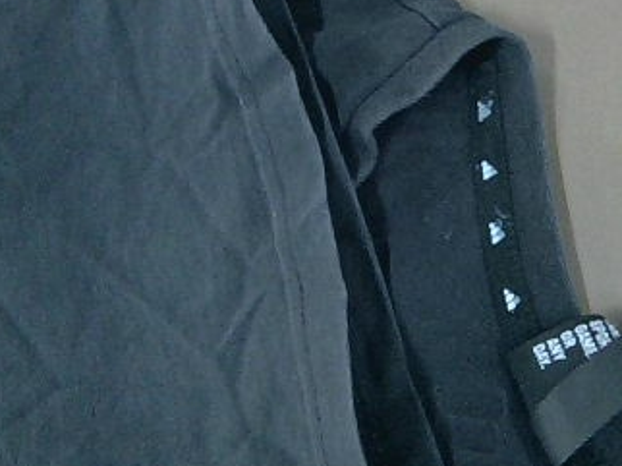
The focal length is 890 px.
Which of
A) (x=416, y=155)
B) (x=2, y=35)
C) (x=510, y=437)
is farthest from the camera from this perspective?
(x=2, y=35)

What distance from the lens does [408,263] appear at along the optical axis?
0.944ft

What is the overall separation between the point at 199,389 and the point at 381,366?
61 millimetres

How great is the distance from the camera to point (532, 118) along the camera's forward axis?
0.916 ft

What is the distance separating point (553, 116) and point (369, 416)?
0.365 ft

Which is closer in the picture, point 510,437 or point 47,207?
point 510,437

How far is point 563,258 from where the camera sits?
26.8cm

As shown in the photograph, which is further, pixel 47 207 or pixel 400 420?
pixel 47 207

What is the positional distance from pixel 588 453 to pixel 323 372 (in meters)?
0.080

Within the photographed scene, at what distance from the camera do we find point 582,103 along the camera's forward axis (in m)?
0.279

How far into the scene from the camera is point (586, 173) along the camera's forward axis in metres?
0.274

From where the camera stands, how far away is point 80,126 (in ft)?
1.085

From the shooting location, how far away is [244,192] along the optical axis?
302 mm

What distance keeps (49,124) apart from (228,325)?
0.105 meters

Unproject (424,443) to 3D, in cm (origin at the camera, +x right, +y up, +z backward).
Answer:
(3.4, -6.3, -26.7)

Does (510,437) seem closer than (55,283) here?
Yes

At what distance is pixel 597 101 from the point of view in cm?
27.7

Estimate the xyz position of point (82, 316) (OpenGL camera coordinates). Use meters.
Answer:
(-0.078, -0.028, -0.314)

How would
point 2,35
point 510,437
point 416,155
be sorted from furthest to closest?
point 2,35 → point 416,155 → point 510,437

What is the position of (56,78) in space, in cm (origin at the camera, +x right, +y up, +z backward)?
(-9.3, 5.7, -33.9)

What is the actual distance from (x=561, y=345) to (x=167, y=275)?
13.3 cm

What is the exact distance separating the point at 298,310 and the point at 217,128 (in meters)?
0.072

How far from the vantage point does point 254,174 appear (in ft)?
0.991
